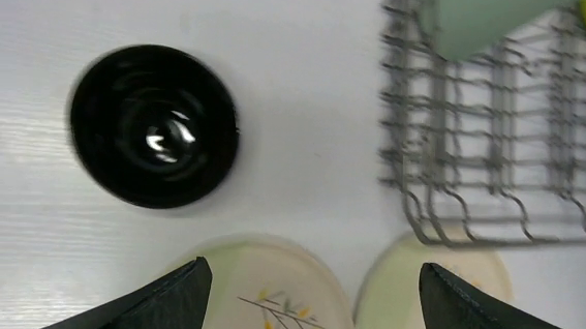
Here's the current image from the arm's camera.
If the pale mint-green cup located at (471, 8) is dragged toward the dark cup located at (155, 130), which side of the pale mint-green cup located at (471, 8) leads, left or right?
Left.

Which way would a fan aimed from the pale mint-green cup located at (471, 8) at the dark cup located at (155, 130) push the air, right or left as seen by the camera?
Left.

